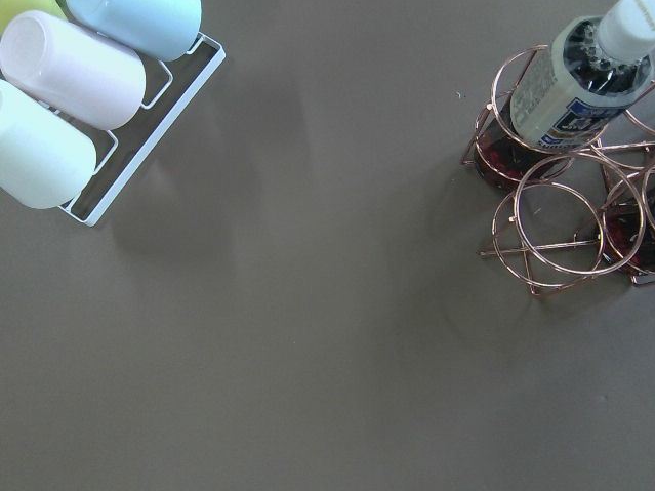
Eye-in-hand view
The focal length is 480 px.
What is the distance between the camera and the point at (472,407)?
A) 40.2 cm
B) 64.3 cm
A) 40.2 cm
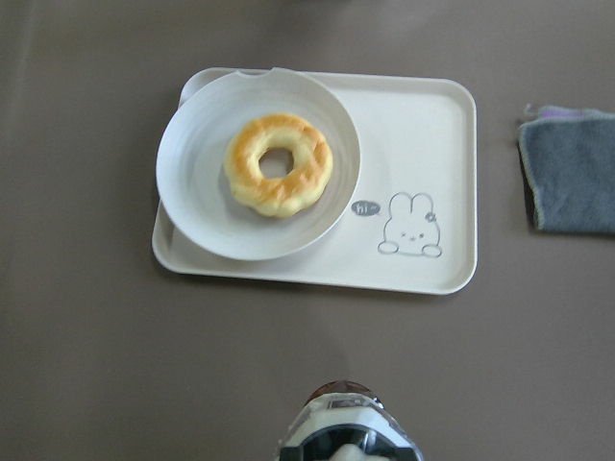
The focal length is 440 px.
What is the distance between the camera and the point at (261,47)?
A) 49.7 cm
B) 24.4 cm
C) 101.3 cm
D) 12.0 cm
A) 49.7 cm
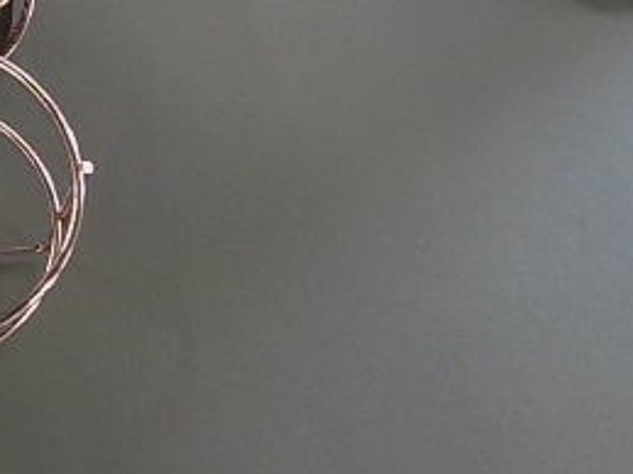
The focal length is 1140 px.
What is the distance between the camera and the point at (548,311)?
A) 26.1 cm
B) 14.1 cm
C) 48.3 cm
C) 48.3 cm
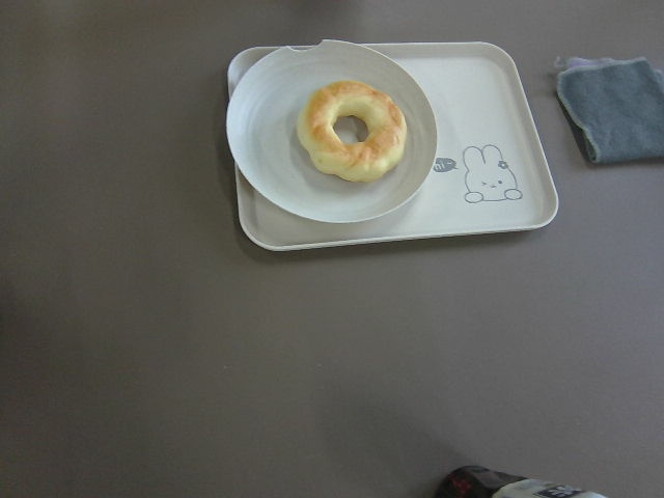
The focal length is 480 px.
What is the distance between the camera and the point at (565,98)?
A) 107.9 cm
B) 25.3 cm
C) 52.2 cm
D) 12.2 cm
C) 52.2 cm
